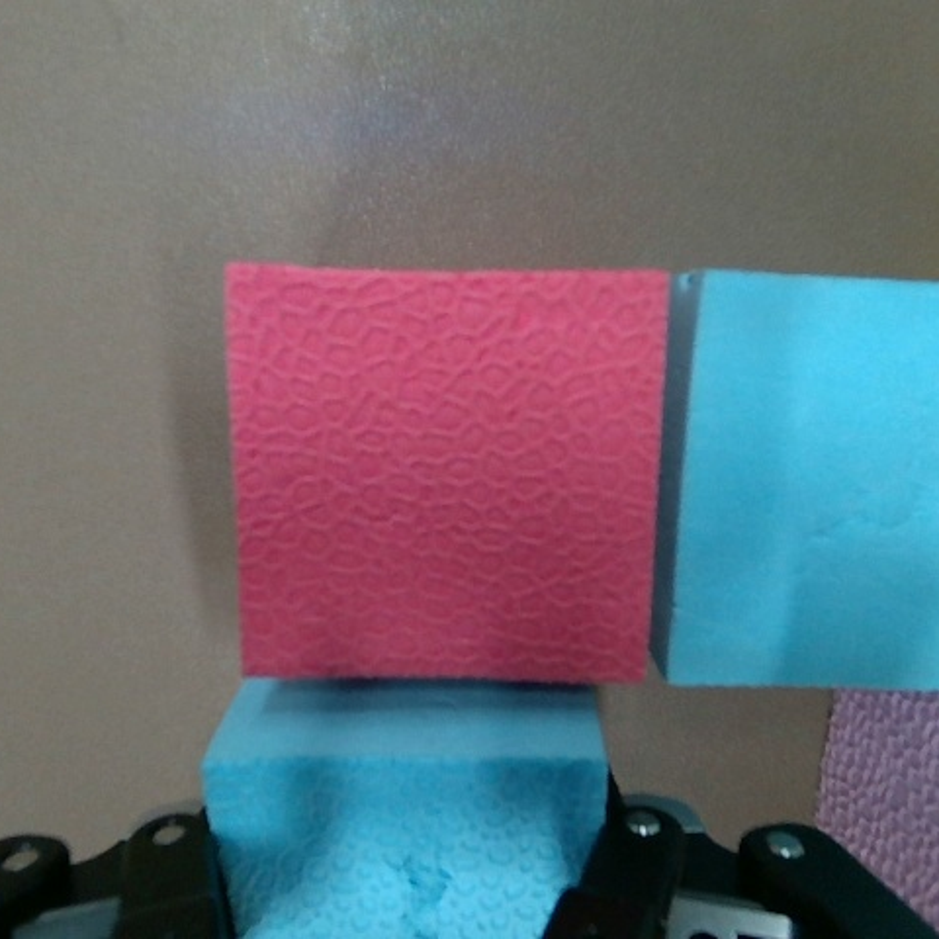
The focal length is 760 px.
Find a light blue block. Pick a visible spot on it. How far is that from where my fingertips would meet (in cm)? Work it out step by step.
Where the fingertips would meet: pixel (428, 748), depth ~ 16.4 cm
Light blue block: pixel (879, 439), depth ~ 10.5 cm
Ahead = object depth - fingertip depth = 10.5 - 16.4 = -5.9 cm
Right of the fingertips ~ 6.7 cm
Down from the fingertips ~ -6.4 cm
Distance = sqrt(ahead**2 + right**2 + down**2) = sqrt((-5.9)**2 + 6.7**2 + (-6.4)**2) = 11.0 cm
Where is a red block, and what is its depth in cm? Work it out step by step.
Pixel: (445, 435)
Opposite edges: (235, 469), (656, 478)
Size in the image = sqrt((656 - 235)**2 + (478 - 469)**2) = 421 px
Real size ~ 5.8 cm
Depth = focal length * real size / size in the image = 760 * 5.8 / 421 = 10.5 cm
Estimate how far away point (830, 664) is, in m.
0.111
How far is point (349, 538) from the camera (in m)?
0.105
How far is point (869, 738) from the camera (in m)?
0.161
